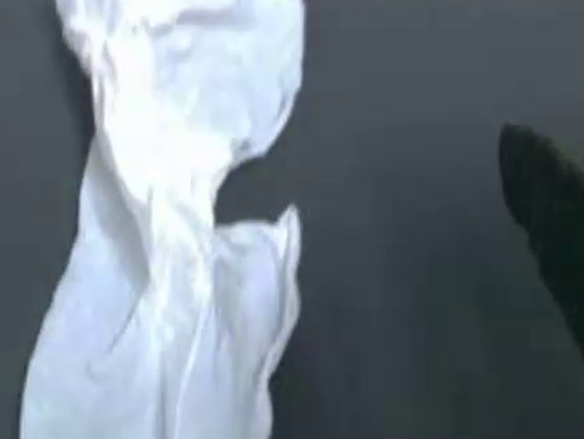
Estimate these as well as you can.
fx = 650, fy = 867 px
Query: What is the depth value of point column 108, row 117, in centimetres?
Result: about 19.0 centimetres
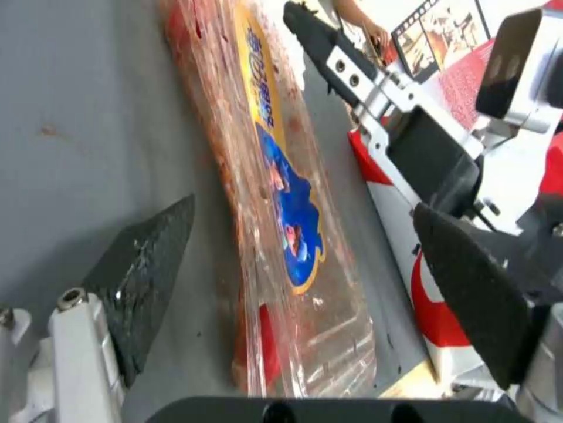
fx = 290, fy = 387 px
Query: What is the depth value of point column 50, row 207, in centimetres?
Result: about 9.9 centimetres
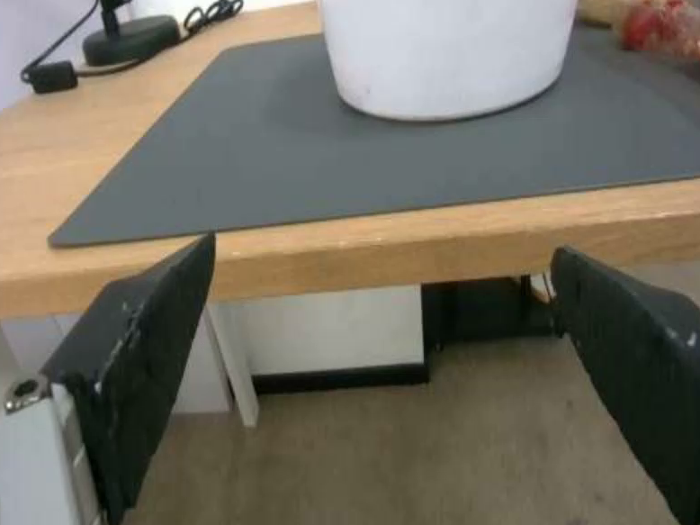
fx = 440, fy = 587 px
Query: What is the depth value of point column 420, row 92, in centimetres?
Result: about 32.3 centimetres
